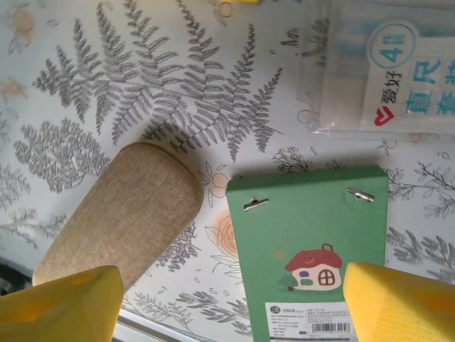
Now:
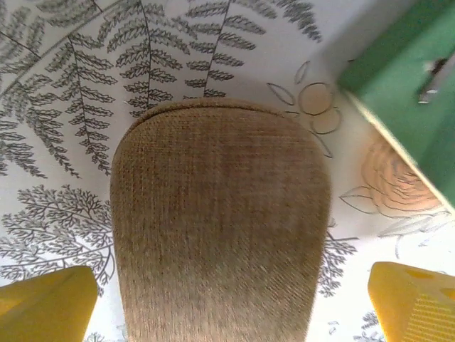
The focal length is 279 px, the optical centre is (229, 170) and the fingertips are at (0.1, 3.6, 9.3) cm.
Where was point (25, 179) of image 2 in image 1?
[72, 116]
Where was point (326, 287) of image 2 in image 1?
[173, 265]
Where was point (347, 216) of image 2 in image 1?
[203, 237]
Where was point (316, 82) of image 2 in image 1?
[223, 174]
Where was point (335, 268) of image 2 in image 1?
[183, 258]
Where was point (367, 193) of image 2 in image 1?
[217, 233]
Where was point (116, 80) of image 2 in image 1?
[148, 114]
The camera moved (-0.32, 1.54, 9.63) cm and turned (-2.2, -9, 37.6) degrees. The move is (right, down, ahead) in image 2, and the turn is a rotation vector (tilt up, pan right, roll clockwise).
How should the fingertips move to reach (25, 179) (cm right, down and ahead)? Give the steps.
Match in image 1: (72, 116)
Lens distortion: small
Without the rotation = (72, 116) rotated by (2.2, 9, -37.6) degrees = (119, 196)
Disparity in x = 119 - 25 = 94 px
Pixels from centre = 119 - 229 = -110 px
Depth = (focal length * move right - pixels from centre * move ahead) / disparity = (279 * (-0.32) - (-110) * 9.63) / 94 = (-89.28 - (-1059.3)) / 94 = 970.02 / 94 = 10.3 cm
Right of the camera: about -7.7 cm
Down from the camera: about 0.3 cm
From the fingertips = (right, down, depth) - fingertips = (-7.7, 0.3, 10.3) - (0.1, 3.6, 9.3) = (-7.8, -3.3, 1.0) cm
Between the fingers? no
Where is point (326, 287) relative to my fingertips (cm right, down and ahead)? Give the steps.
Match in image 1: (173, 265)
Lens distortion: small
Without the rotation = (173, 265) rotated by (2.2, 9, -37.6) degrees = (280, 254)
Disparity in x = 280 - 326 = -46 px
Pixels from centre = 280 - 229 = 51 px
Depth = (focal length * move right - pixels from centre * move ahead) / disparity = (279 * (-0.32) - 51 * 9.63) / (-46) = (-89.28 - 491.13) / (-46) = -580.41 / (-46) = 12.6 cm
Right of the camera = (x - centre x) * depth / focal length = (326 - 229) * 12.6 / 279 = 4.4 cm
Down from the camera = (y - centre y) * depth / focal length = (287 - 170) * 12.6 / 279 = 5.3 cm
From the fingertips = (right, down, depth) - fingertips = (4.4, 5.3, 12.6) - (0.1, 3.6, 9.3) = (4.3, 1.7, 3.3) cm
Between the fingers? no
